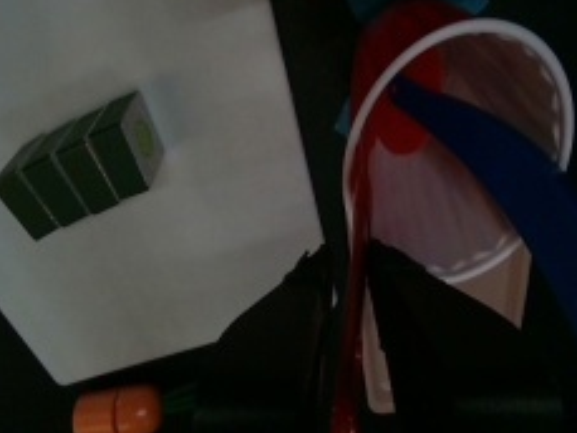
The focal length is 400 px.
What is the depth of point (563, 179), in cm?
17.2
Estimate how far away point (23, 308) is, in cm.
32.6
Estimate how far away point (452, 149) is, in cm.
20.5
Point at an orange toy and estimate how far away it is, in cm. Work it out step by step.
Position in the image: (114, 414)
Opposite edges: (74, 414), (159, 414)
Apparent size = 159 − 74 = 85 px
Real size ≈ 8.0 cm
Distance from the camera = focal length × real size / apparent size = 400 × 8.0 / 85 = 37.6 cm
